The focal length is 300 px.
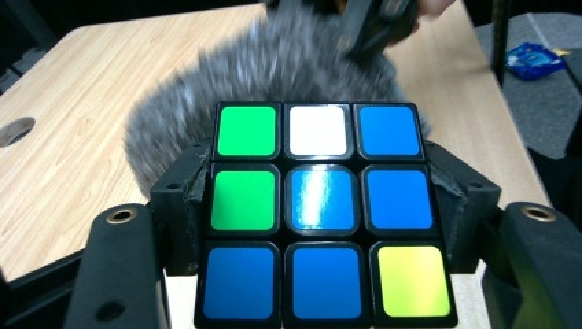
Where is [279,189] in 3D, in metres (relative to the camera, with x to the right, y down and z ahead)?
(-0.003, 0.007, 0.079)

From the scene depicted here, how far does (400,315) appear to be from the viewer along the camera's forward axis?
2.64 inches

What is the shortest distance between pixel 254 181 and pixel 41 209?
28.5cm

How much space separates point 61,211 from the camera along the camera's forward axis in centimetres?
25.9

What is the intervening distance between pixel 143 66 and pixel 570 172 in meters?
0.496

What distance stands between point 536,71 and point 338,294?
1463 millimetres

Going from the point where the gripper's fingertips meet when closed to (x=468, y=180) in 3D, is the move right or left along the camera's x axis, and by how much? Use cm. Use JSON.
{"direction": "right", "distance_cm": 3.5}

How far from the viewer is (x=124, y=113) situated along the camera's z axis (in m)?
0.333

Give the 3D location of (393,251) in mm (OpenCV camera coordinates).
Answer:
(25, 21, 73)

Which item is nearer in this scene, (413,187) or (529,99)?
(413,187)

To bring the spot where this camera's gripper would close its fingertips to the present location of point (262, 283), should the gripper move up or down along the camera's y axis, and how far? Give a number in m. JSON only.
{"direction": "down", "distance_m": 0.026}

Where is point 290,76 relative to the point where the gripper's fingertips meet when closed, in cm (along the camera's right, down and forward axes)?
(-1.0, -3.6, 0.3)

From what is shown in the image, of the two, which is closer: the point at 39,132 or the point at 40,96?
the point at 39,132

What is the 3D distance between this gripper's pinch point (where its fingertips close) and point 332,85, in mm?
36

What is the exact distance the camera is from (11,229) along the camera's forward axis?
0.839 ft

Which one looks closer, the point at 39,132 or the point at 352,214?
the point at 352,214

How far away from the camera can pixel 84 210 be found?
25.5cm

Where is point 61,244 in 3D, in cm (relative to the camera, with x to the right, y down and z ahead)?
(-18.5, 6.4, 23.7)

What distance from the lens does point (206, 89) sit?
0.370 feet

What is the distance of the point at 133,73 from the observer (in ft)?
1.259

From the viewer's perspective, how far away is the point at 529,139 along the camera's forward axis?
3.283ft

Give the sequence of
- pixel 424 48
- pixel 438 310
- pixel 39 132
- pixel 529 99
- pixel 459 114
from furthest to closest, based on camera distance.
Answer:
pixel 529 99 > pixel 39 132 > pixel 424 48 > pixel 459 114 > pixel 438 310

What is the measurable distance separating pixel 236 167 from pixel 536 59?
150.6 centimetres

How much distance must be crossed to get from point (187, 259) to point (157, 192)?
2.0 centimetres

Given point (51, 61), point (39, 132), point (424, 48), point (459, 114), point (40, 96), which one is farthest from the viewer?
point (51, 61)

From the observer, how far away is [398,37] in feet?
0.410

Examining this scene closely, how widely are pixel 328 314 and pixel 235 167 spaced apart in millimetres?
43
